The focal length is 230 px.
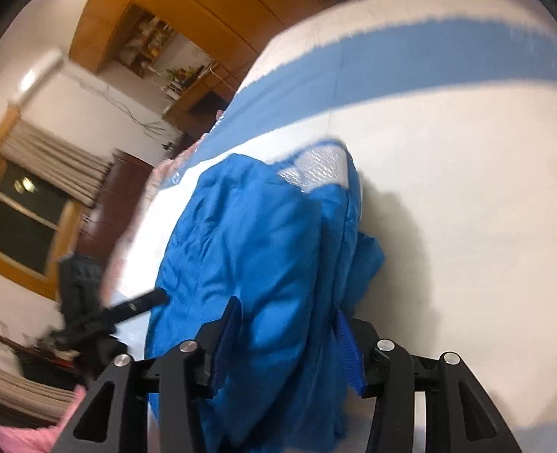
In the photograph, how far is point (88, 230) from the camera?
180.9cm

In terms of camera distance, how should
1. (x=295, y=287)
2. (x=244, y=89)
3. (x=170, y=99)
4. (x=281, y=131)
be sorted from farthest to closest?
(x=170, y=99), (x=244, y=89), (x=281, y=131), (x=295, y=287)

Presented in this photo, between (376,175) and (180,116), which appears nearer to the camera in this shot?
(376,175)

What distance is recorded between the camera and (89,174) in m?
1.825

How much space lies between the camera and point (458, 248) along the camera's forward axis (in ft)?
0.393

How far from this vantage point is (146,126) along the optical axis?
7.920ft

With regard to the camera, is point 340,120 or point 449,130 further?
point 340,120

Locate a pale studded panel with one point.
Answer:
(316, 165)

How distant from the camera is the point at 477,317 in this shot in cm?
9.4

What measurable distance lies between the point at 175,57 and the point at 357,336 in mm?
3395

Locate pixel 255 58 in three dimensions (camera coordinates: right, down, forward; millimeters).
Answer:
(-218, -1566, 1754)

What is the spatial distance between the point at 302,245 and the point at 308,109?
24.9 centimetres

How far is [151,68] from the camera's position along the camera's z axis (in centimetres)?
221.1

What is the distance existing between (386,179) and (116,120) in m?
3.095

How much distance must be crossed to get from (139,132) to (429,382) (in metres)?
3.151

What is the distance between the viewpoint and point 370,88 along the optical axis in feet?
0.773

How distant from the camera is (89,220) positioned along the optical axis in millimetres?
1827

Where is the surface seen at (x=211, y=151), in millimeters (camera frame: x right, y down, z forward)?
(-132, -151, 437)
